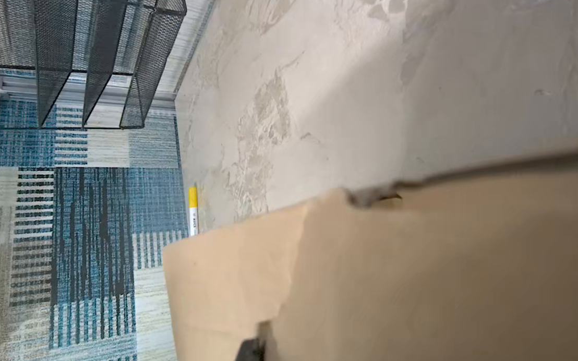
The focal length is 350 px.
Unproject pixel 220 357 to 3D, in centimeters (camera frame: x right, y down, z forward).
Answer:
(-2.5, 5.9, 12.9)

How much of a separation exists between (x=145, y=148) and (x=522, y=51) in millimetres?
771

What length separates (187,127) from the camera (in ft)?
2.371

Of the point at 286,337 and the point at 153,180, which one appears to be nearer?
the point at 286,337

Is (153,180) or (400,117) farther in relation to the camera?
(153,180)

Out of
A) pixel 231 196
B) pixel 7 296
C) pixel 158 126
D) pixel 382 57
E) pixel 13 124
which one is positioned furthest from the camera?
pixel 158 126

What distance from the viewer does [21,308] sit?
603 millimetres

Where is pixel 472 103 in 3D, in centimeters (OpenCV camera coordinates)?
(11.0, -4.4, 22.0)

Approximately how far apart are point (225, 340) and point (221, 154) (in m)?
0.459

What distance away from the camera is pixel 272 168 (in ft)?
1.398

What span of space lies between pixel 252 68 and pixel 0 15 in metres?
0.458

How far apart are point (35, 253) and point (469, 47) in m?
0.752

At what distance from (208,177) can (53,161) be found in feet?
1.187

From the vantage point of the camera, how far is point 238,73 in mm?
504

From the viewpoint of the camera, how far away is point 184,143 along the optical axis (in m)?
0.742

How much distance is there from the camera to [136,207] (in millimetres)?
757

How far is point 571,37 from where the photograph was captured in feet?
0.585

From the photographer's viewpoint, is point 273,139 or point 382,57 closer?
point 382,57

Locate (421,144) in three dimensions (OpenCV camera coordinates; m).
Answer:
(0.091, -0.024, 0.250)

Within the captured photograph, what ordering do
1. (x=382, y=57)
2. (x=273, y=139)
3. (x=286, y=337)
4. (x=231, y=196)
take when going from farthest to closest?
(x=231, y=196) > (x=273, y=139) > (x=382, y=57) > (x=286, y=337)

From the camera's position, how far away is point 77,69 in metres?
0.671

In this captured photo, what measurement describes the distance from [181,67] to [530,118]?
673 mm

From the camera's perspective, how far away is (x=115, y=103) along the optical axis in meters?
0.795
